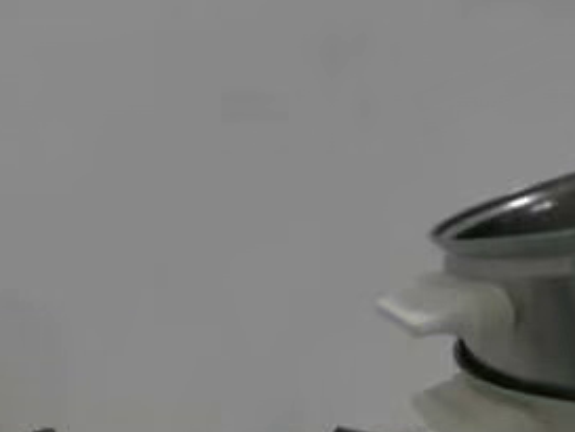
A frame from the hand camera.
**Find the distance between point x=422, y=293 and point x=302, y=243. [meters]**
0.318 meters.

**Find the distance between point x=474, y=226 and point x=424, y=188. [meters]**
0.232 meters.

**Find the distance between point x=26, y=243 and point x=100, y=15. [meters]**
0.230 meters.

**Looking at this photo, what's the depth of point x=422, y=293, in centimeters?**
37.3 centimeters.

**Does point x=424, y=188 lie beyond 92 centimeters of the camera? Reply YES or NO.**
NO.

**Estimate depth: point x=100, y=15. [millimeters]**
664 millimeters.

